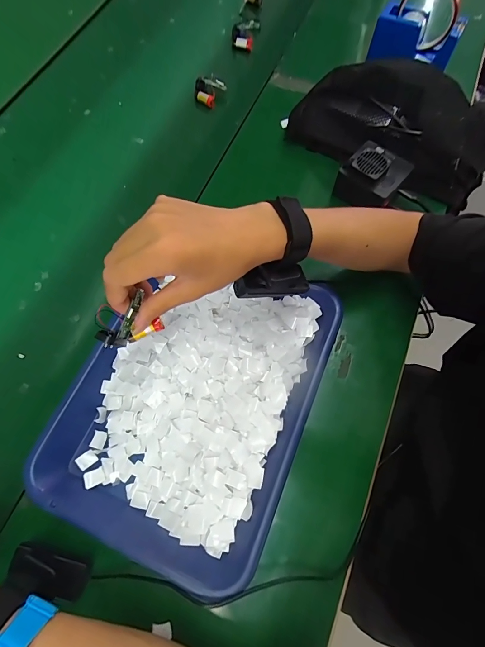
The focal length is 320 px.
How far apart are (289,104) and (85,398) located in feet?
1.819

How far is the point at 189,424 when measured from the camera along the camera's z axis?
35.5cm

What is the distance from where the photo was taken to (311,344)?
15.02 inches

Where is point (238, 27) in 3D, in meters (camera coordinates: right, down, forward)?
(-0.007, -0.563, 0.609)

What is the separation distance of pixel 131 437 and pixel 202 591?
161mm

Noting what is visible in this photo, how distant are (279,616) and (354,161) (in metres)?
0.520

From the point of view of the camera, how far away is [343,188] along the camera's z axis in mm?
455

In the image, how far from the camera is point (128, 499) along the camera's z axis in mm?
338

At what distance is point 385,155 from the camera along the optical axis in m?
0.436

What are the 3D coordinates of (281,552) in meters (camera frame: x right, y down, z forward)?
(0.038, 0.226, 0.316)

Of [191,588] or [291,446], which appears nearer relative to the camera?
[191,588]

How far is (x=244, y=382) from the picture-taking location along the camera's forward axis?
14.40 inches

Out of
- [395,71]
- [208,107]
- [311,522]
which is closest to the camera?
[311,522]

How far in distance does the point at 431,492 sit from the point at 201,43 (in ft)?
2.555

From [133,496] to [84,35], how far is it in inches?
30.32

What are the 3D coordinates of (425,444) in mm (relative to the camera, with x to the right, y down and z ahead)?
(193, 127, 337)

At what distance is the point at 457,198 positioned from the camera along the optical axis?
18.43 inches

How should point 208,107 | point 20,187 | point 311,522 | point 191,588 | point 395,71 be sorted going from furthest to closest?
point 208,107
point 20,187
point 395,71
point 311,522
point 191,588

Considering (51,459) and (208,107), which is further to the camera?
(208,107)

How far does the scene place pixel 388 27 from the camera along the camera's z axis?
50.8 centimetres

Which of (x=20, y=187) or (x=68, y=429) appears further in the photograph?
(x=20, y=187)

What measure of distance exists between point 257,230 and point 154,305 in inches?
4.04

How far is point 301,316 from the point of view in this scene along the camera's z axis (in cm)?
39.6
